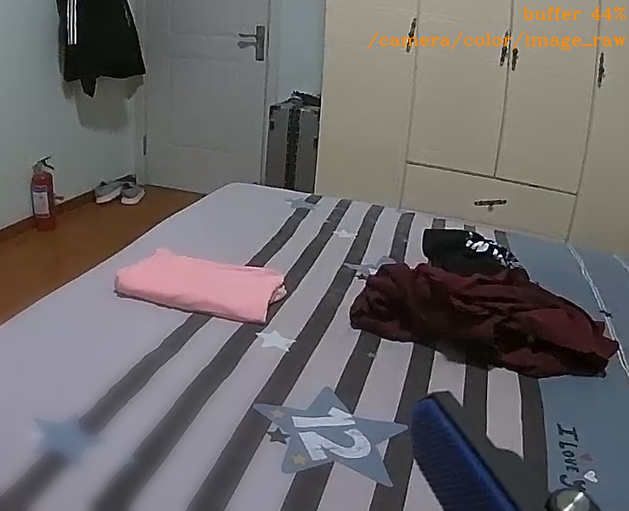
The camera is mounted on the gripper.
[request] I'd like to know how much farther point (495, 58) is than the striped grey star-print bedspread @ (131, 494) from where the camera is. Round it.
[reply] It's 1.4 m farther away.
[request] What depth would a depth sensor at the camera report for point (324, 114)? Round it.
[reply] It's 2.1 m away.
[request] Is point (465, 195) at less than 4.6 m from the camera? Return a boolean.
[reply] true
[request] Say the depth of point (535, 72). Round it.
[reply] 1.9 m.
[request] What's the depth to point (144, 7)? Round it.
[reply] 2.7 m or so.
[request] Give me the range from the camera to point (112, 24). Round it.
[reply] It's roughly 2.3 m from the lens.
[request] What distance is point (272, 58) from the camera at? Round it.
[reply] I'd say 2.6 m.
